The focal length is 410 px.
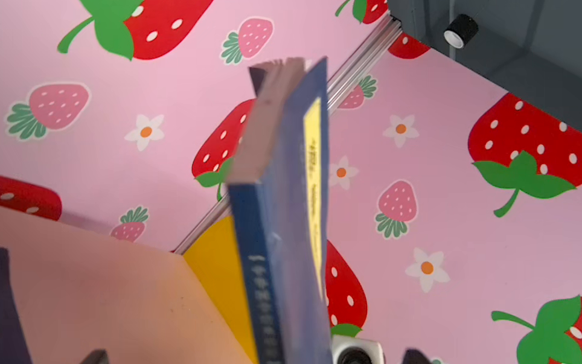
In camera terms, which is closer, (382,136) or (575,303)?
(575,303)

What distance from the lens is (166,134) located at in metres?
0.615

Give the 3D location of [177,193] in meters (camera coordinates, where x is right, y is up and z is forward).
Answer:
(-0.207, -0.017, 0.721)

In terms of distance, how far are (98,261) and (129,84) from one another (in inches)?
9.48

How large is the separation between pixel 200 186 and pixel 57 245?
42.4 cm

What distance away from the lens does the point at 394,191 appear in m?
0.737

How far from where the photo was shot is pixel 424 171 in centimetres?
72.7

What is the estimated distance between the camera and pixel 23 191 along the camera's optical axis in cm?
50.9

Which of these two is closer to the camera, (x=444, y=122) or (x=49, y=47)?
(x=49, y=47)

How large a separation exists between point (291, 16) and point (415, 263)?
42.6cm

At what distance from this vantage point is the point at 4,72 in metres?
0.401

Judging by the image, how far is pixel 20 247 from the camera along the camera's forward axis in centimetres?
29.3

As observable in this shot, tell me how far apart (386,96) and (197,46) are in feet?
1.313

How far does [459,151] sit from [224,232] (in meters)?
0.429

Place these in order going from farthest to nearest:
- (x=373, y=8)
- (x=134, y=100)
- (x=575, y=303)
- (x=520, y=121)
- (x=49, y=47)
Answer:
1. (x=373, y=8)
2. (x=520, y=121)
3. (x=575, y=303)
4. (x=134, y=100)
5. (x=49, y=47)

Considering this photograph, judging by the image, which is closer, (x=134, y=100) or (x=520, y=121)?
(x=134, y=100)

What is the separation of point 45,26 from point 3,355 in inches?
13.07

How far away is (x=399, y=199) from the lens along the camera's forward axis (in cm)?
73.0

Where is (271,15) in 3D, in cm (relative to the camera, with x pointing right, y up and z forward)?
(-3.2, 24.2, 60.6)

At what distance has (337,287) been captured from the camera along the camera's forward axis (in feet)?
2.389

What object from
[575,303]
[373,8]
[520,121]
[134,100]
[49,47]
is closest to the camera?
[49,47]

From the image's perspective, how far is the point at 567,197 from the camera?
2.107 ft

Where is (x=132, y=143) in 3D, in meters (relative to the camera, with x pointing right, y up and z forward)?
(-0.237, 0.055, 0.580)
